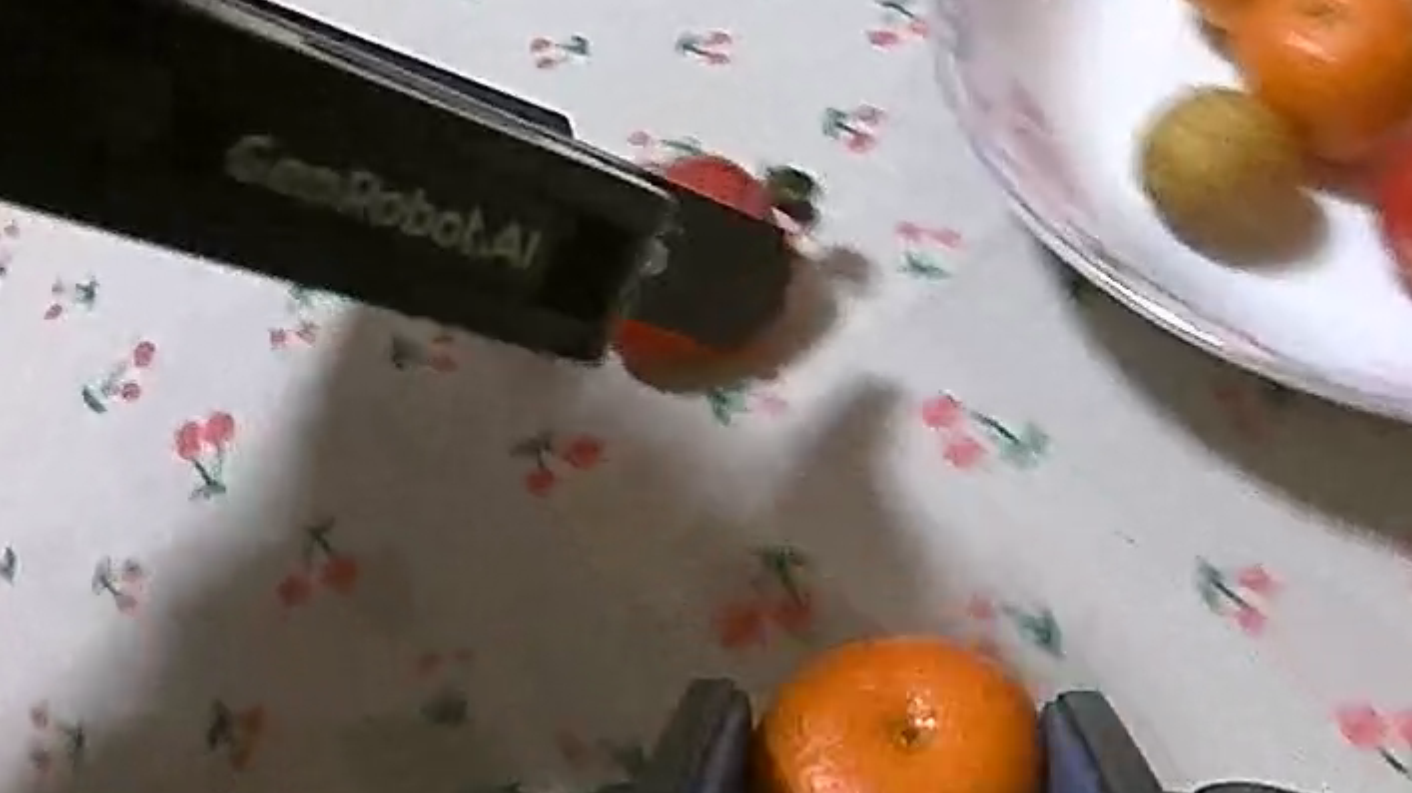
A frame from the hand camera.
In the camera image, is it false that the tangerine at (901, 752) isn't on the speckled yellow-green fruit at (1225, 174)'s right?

No.

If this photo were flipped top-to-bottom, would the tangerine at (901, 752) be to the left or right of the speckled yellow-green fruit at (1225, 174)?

Left.

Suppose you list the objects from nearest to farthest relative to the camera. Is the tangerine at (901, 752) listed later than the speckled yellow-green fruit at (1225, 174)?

No.

